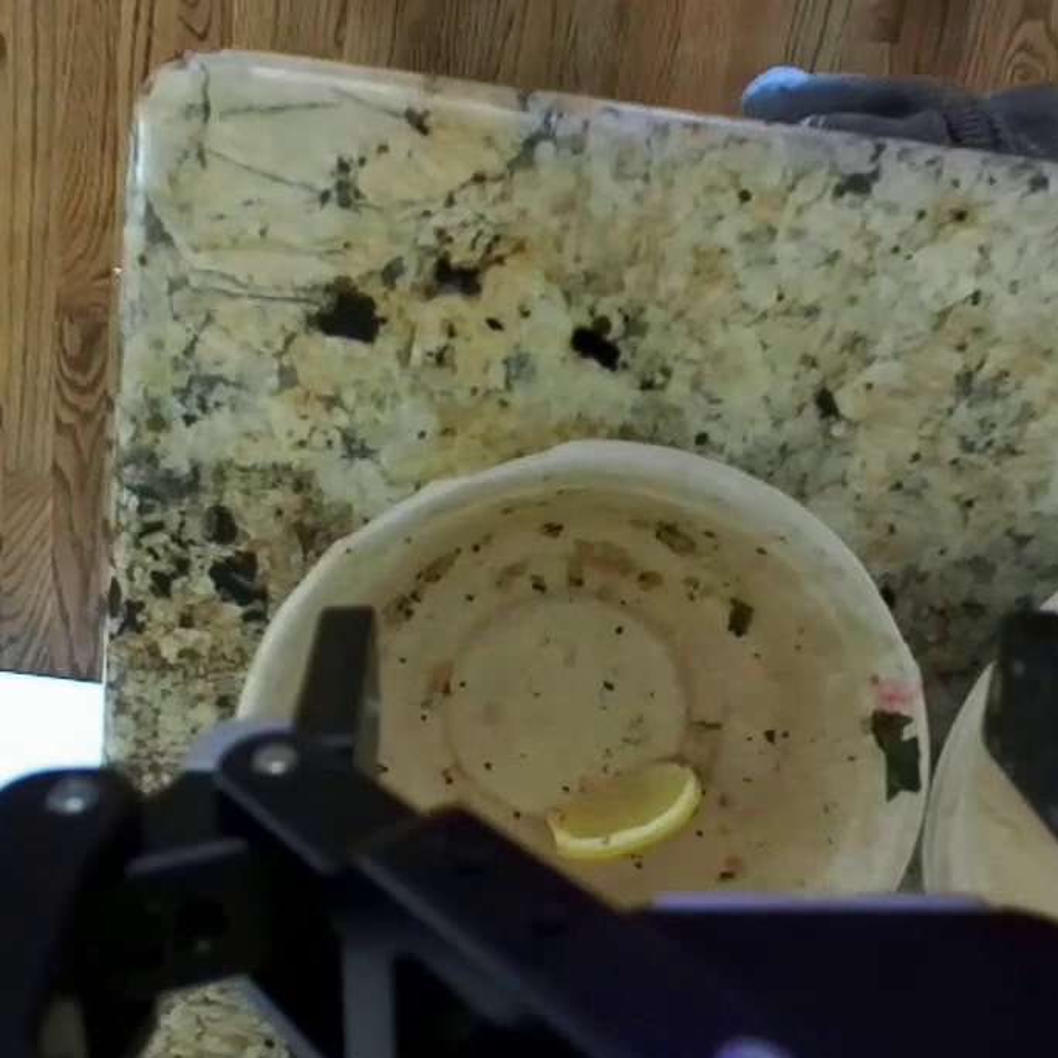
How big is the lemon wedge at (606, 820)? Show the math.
Actual span ≈ 5.3 cm
Edges: (552, 838), (699, 790)
Span in the image = √((699 - 552)² + (838 - 790)²) = 155 px
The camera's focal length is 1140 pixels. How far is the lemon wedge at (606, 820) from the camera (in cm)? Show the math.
Distance = focal length · actual span / span in the image = 1140 · 5.3 / 155 = 39.0 cm
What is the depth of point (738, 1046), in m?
0.07
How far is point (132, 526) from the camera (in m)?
0.38
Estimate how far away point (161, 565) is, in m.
0.38
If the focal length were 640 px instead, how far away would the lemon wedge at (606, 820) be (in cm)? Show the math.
Distance = focal length · actual span / span in the image = 640 · 5.3 / 155 = 21.9 cm
